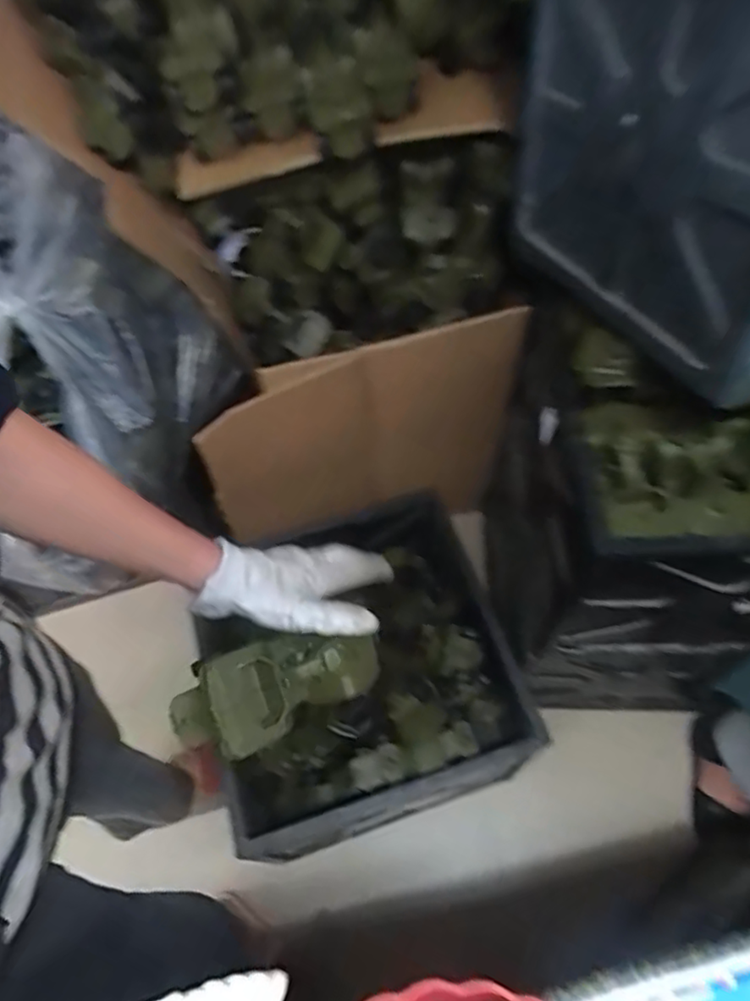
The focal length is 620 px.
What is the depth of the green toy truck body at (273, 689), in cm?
52.8
